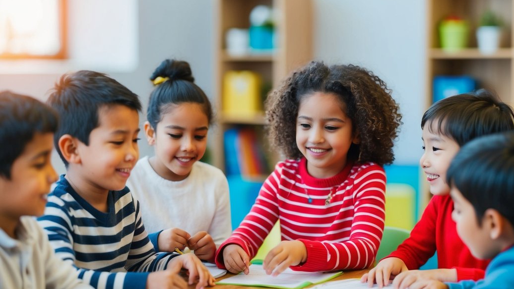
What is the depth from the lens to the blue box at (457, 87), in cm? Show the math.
Edges: (432, 94), (477, 81)
True size across the view ≈ 27.7 cm
Size in the image = √((477 − 432)² + (94 − 81)²) = 47 px
Focal length ≈ 690 px
Distance from the camera = focal length × true size ÷ size in the image = 690 × 27.7 ÷ 47 = 406.7 cm
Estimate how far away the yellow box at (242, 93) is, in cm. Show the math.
Edges: (242, 70), (242, 117)
True size across the view ≈ 31.5 cm
Size in the image = 117 − 70 = 47 px
Distance from the camera = focal length × true size ÷ size in the image = 690 × 31.5 ÷ 47 = 462.4 cm
